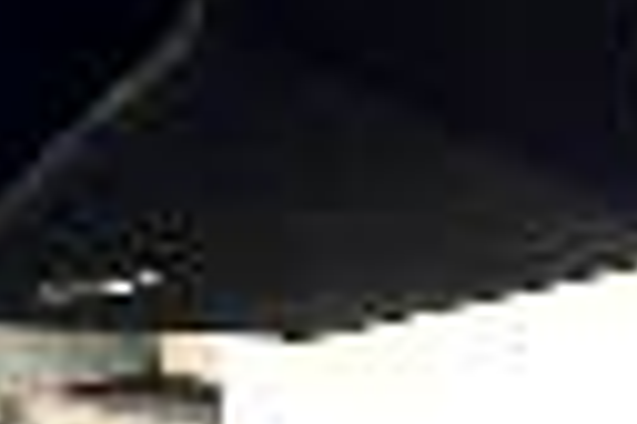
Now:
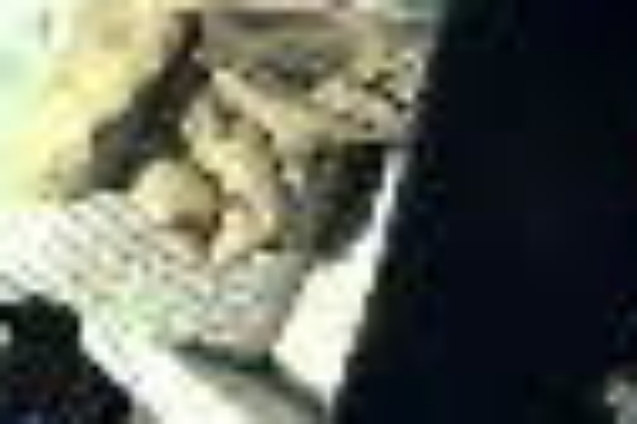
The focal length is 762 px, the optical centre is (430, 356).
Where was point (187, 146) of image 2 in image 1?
out of view
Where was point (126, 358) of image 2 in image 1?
out of view
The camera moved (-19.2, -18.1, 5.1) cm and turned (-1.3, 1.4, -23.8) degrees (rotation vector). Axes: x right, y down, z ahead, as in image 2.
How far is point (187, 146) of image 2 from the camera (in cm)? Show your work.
Same point in image 1: out of view, so can't triangulate
Estimated depth ≈ 86.9 cm
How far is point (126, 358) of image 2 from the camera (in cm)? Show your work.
Same point in image 1: out of view, so can't triangulate
Estimated depth ≈ 101.2 cm
